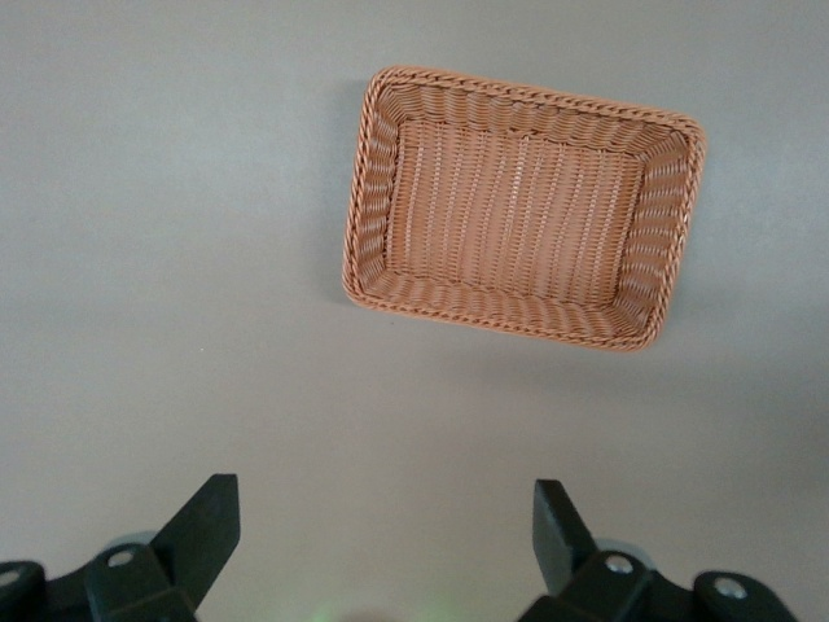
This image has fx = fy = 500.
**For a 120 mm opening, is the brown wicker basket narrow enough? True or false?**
False.

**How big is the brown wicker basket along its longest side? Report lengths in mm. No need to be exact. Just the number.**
343

